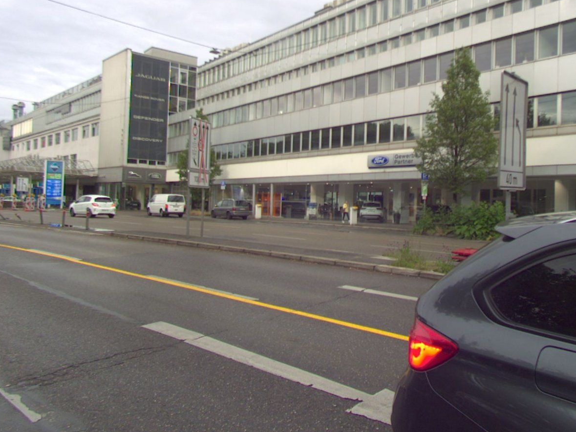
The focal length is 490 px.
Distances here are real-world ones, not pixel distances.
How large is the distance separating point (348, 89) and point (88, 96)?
147 ft

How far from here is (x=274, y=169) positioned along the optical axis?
43278 millimetres

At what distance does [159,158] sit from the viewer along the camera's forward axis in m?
62.0

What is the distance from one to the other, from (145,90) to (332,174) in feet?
111

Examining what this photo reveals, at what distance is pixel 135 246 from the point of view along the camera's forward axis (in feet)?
48.0

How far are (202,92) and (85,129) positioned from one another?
64.7ft

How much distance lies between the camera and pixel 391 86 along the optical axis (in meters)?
32.5

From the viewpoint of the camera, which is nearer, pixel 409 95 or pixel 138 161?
pixel 409 95

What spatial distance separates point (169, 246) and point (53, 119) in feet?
254

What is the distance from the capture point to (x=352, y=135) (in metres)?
35.6

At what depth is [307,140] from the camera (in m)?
43.1

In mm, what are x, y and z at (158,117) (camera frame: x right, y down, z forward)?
(-16212, -12121, 61804)

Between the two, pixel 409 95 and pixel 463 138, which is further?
pixel 409 95

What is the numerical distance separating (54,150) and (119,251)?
76.9m

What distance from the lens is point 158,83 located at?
202 feet

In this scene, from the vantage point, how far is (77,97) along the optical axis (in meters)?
72.6

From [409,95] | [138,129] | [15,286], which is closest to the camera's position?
[15,286]

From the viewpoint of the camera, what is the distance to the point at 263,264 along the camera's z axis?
34.7ft

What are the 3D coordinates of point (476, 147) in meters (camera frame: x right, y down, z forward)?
(9.21, -3.23, 23.15)

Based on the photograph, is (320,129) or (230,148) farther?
(230,148)

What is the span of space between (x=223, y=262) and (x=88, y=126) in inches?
2583

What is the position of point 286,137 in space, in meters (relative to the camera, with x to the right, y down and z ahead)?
(-0.11, -7.07, 44.76)

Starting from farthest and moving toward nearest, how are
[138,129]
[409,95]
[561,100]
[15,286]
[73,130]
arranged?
[73,130] > [138,129] > [409,95] > [561,100] > [15,286]
